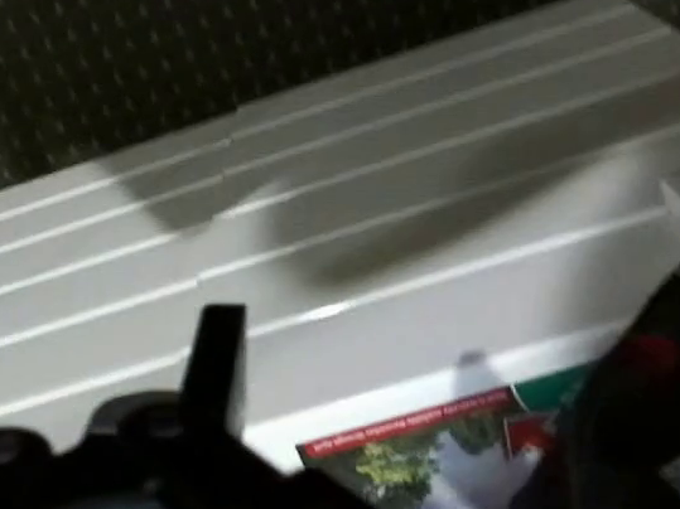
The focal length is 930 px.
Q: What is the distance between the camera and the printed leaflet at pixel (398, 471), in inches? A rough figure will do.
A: 14in.
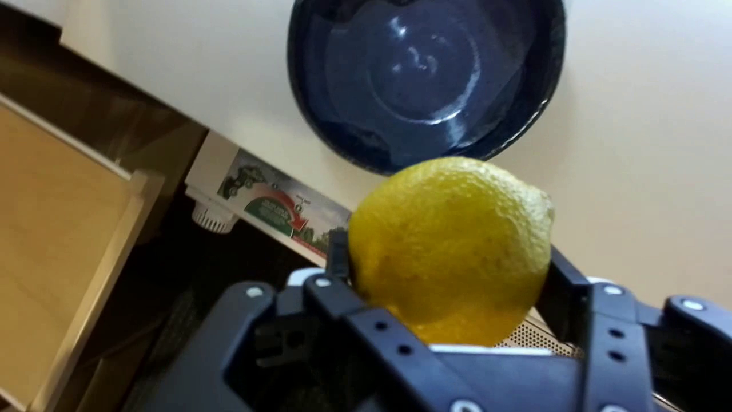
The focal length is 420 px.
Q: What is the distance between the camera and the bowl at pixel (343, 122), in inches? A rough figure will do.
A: 13in.
